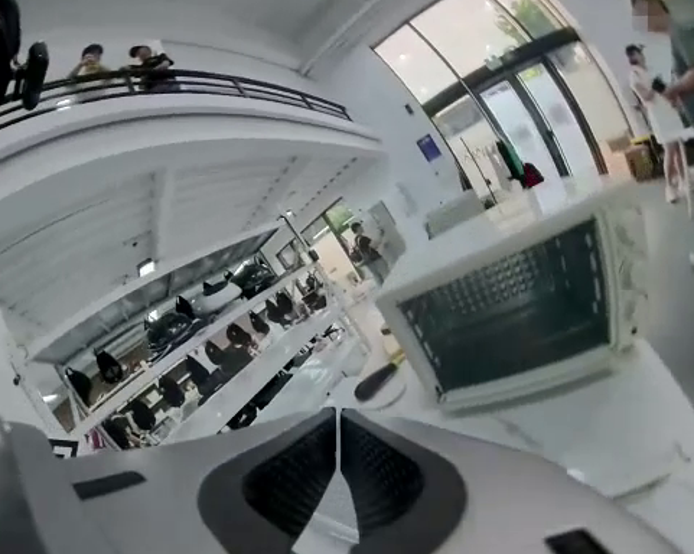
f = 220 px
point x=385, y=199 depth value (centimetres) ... 452
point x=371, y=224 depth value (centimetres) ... 466
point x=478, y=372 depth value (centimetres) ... 36
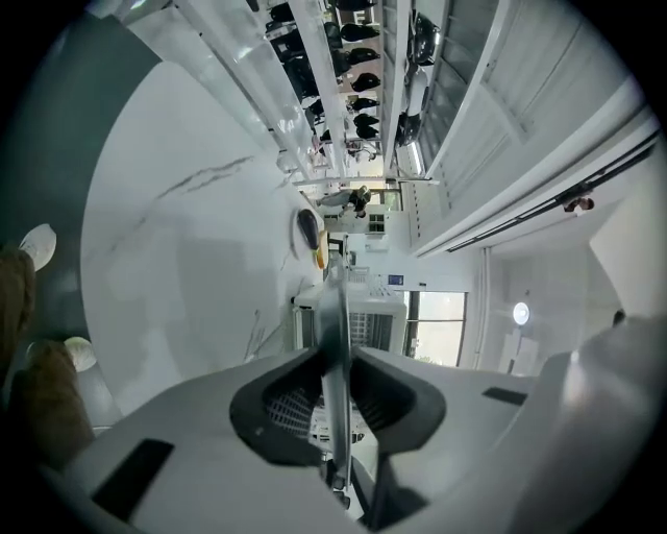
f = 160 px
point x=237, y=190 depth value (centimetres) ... 19
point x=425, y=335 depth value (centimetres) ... 425
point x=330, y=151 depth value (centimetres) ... 205
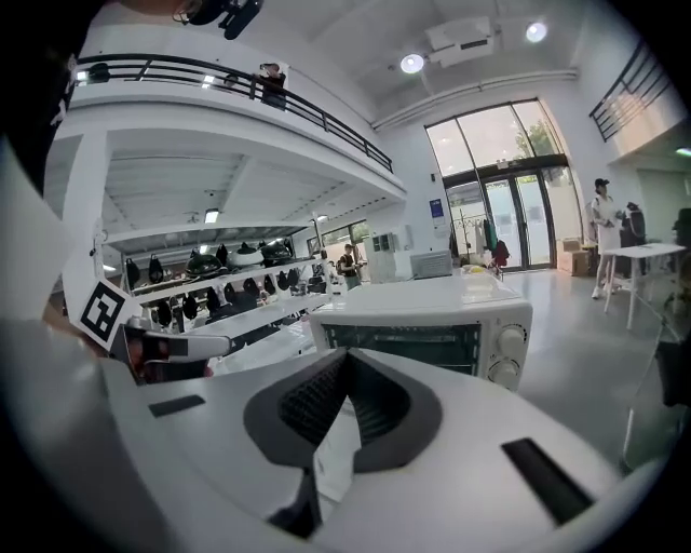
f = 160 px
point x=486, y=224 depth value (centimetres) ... 289
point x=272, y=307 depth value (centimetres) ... 177
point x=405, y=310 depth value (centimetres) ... 27
